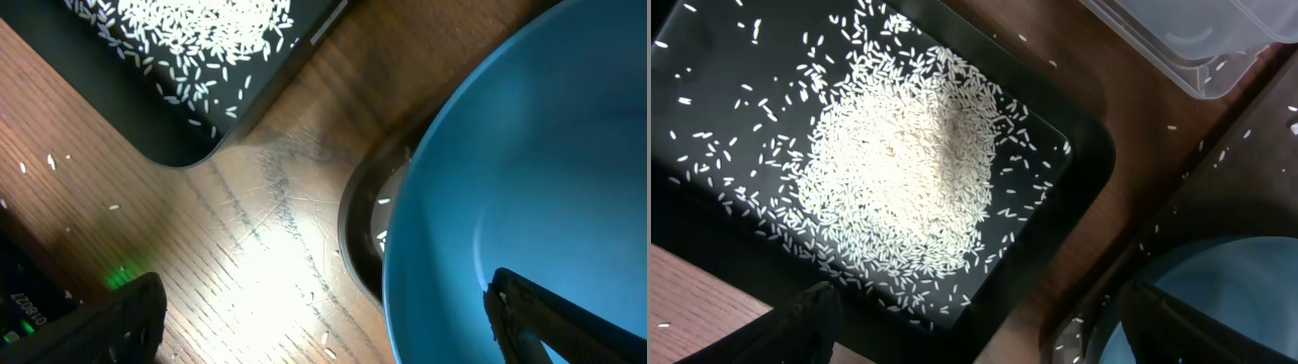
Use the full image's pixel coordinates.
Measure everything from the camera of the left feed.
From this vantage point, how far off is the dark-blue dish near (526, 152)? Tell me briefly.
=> 144 mm.
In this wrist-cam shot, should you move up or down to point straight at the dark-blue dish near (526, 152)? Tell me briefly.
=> Go up to aim at the dark-blue dish near (526, 152).
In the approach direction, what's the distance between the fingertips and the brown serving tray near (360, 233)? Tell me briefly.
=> About 64 mm, forward only.
